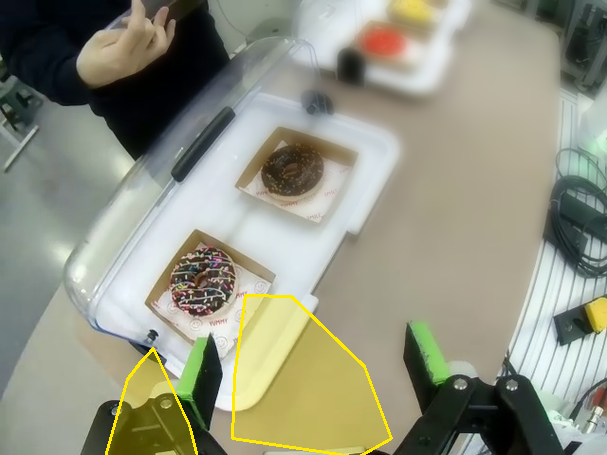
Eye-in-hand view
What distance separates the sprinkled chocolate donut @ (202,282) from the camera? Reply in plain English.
It's roughly 16.8 inches from the lens.
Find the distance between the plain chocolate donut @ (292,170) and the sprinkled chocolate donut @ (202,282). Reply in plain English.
8.0 inches
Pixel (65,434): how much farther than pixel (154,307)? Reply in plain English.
My estimate is 29.4 inches.
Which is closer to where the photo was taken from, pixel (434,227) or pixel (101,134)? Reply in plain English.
The nearer one is pixel (434,227).
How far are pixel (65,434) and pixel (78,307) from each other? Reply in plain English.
Looks like 62.7 inches.
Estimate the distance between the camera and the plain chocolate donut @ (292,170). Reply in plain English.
The camera is 19.5 inches from the plain chocolate donut @ (292,170).
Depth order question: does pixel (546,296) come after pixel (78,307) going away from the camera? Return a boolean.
True
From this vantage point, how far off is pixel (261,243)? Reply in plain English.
18.6 inches or so.
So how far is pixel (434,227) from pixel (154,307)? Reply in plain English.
roughly 16.1 inches
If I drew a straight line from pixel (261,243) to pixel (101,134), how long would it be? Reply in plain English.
Roughly 85.4 inches in a straight line.
